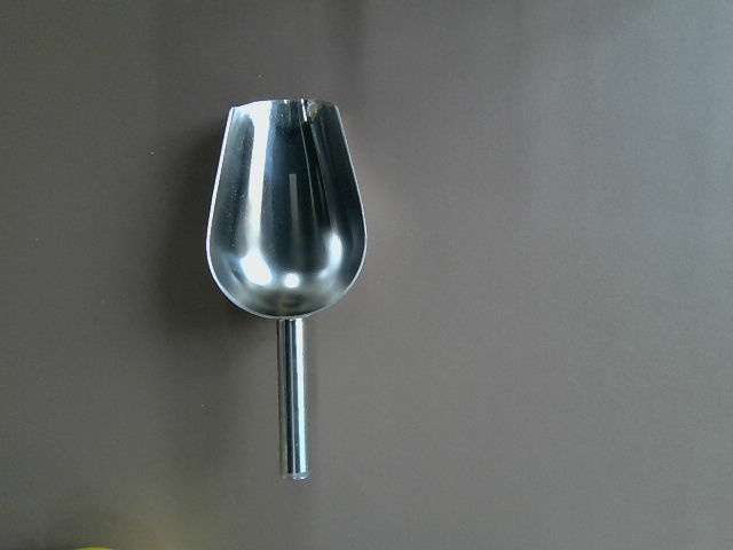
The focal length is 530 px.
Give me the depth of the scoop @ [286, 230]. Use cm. Roughly 33.8 cm from the viewpoint.
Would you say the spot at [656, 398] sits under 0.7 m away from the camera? yes
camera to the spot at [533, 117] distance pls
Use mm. About 352 mm from the camera.
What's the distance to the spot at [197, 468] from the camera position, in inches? Around 14.4 in.
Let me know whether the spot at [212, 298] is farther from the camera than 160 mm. yes
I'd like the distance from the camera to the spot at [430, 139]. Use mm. Its depth is about 354 mm.
